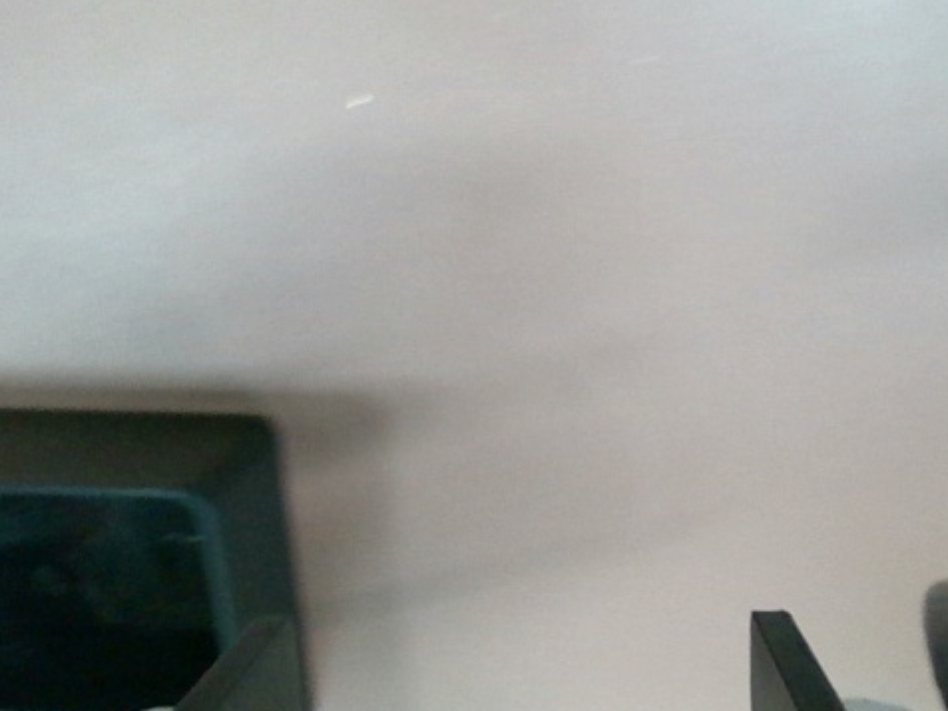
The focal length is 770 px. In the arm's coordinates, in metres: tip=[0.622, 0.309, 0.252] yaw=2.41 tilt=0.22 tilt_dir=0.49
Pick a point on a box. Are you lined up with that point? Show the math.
Box: pixel (94, 580)
Where the gripper would land: (584, 306)
Gap right in the picture ≈ -0.278 m
Gap up in the picture ≈ -0.153 m
Picture right, in the arm's axes = (cos(yaw), sin(yaw)) = (cos(2.41), sin(2.41)) = (-0.744, 0.668)
Picture up, in the arm's axes = (-sin(yaw), cos(yaw)) = (-0.668, -0.744)
Move = gap right × picture right + gap up × picture up = -0.278 × (-0.744, 0.668) + (-0.153) × (-0.668, -0.744) = (0.309, -0.072) m
Target = tip + move = (0.622, 0.309) + (0.309, -0.072) = (0.931, 0.237) m
Distance to move = √(0.309² + (-0.072)²) = 0.317 m
Lined up (within 0.02 m)? 0.317 ≥ 0.02, so no
